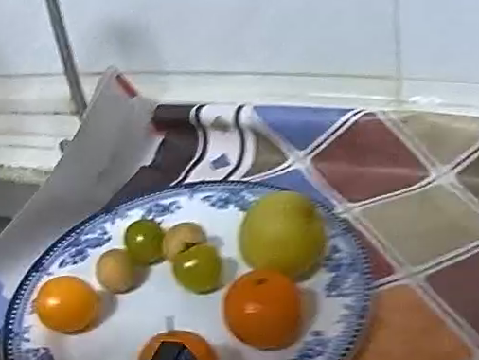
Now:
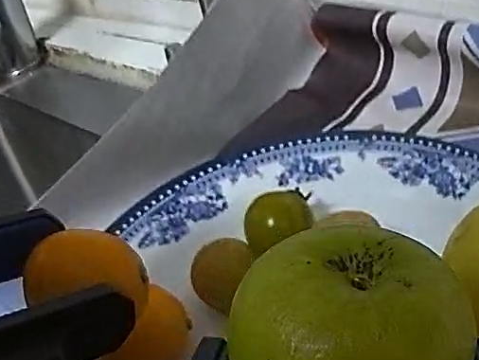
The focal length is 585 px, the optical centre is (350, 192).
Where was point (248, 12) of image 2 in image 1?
[110, 117]
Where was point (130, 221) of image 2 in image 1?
[48, 257]
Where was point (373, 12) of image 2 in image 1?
[190, 107]
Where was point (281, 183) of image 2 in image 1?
[143, 217]
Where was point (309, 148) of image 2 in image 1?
[157, 197]
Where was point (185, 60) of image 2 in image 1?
[72, 152]
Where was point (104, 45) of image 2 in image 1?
[0, 154]
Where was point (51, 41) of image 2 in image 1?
out of view
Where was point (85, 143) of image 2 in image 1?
out of view
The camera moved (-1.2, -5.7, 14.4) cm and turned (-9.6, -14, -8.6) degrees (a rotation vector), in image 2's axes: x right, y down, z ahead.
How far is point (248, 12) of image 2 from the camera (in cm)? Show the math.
Same point in image 1: (110, 117)
Lens distortion: too large to triangulate
Estimated depth ≈ 28.6 cm
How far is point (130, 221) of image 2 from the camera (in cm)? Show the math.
Same point in image 1: (48, 257)
Lens distortion: too large to triangulate
Estimated depth ≈ 24.3 cm
